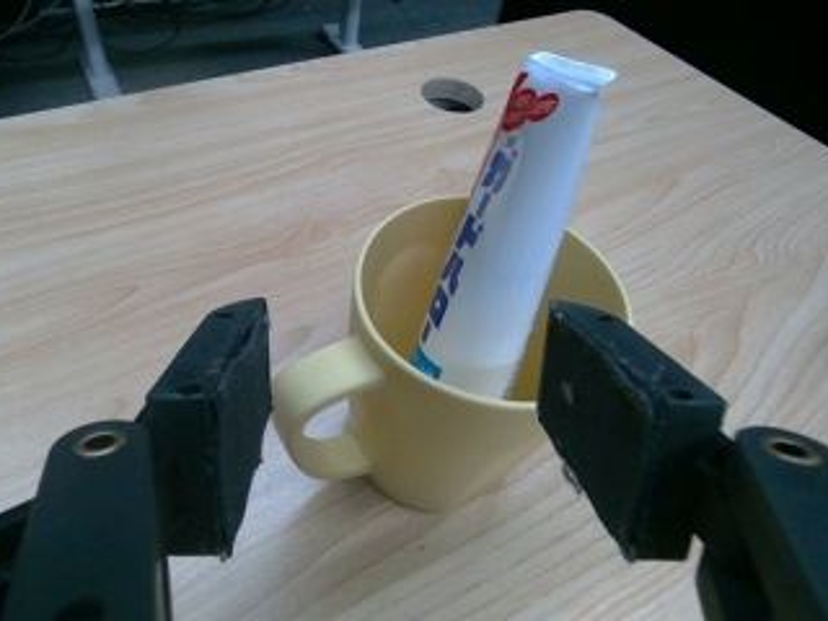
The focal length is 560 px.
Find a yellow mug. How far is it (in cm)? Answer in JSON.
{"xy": [446, 394], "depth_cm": 14.9}
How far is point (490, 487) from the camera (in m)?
0.239
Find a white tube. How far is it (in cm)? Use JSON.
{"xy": [508, 221], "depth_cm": 16.2}
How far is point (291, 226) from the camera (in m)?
0.326
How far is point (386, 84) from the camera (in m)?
0.436
